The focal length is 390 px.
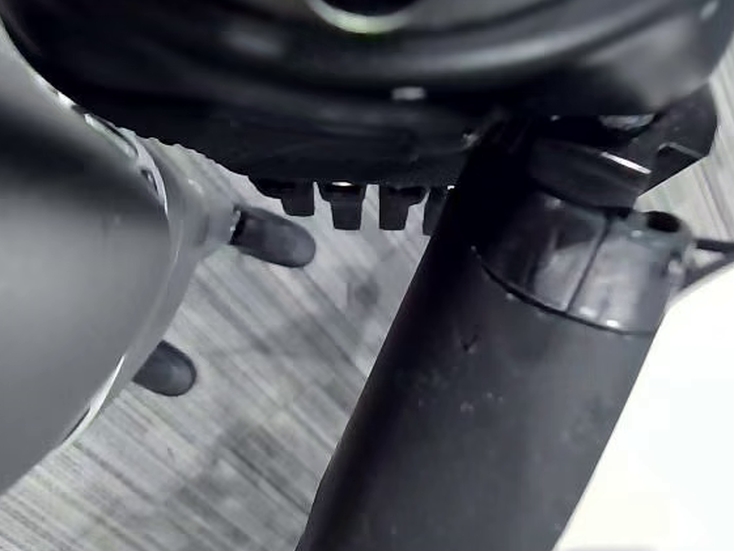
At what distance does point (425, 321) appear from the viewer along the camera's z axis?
60 mm

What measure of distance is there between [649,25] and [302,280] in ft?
1.94

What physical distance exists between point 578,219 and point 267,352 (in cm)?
61.6

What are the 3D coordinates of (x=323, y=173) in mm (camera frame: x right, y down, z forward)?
(-8, -19, 75)

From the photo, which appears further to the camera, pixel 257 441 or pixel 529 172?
pixel 257 441

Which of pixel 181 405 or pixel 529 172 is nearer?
pixel 529 172

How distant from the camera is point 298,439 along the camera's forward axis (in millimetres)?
659

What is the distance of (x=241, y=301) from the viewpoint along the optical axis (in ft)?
1.98

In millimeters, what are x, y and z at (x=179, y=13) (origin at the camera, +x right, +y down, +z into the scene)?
(-19, -26, 41)

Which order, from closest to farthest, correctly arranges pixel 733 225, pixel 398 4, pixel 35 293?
pixel 398 4 < pixel 35 293 < pixel 733 225

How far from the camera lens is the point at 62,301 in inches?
4.09

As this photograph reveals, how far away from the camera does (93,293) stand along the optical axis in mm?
118

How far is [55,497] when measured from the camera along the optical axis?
1.998 ft

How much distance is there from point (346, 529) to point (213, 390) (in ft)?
2.03

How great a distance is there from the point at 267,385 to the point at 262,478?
166 millimetres

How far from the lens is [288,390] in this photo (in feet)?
2.10

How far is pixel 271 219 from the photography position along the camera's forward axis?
56.1 centimetres

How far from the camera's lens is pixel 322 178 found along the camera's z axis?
3.11 inches

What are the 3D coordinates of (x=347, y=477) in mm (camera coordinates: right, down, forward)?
(-3, 33, 63)

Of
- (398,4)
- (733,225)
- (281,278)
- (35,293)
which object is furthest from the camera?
(733,225)

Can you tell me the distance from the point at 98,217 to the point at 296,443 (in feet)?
2.02

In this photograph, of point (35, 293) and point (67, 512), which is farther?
point (67, 512)

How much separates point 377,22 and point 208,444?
70.6cm
